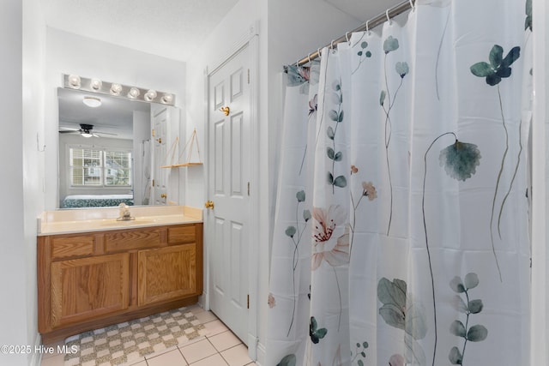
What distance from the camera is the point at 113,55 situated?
2.49 metres

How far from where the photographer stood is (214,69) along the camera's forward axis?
2.24 m

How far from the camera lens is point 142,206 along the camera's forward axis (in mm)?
2666

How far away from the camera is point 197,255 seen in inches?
95.5

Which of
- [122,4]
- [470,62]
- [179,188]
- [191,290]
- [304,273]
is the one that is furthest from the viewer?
[179,188]

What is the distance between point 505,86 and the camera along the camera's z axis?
798 millimetres

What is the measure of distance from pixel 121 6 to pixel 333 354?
2.68 m

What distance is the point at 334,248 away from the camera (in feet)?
4.27

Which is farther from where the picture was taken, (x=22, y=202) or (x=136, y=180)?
(x=136, y=180)

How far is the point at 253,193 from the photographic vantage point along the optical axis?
5.71 ft

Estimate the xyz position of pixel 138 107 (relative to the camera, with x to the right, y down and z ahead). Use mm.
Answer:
(-1388, -771, 2654)

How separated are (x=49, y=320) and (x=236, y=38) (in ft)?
7.83

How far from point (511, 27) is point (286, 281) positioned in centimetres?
138

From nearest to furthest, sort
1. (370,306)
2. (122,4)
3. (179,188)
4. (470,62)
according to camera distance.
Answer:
(470,62) → (370,306) → (122,4) → (179,188)

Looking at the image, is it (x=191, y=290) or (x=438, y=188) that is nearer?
(x=438, y=188)

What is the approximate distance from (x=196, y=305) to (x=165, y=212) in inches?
39.2

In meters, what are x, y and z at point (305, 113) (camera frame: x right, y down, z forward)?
(0.18, -0.40, 1.51)

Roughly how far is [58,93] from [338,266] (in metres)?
2.69

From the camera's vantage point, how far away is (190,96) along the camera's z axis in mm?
2746

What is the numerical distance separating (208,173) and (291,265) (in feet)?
4.03

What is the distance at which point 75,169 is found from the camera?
233cm

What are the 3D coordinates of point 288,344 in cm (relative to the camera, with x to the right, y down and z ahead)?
(8, 88, 141)
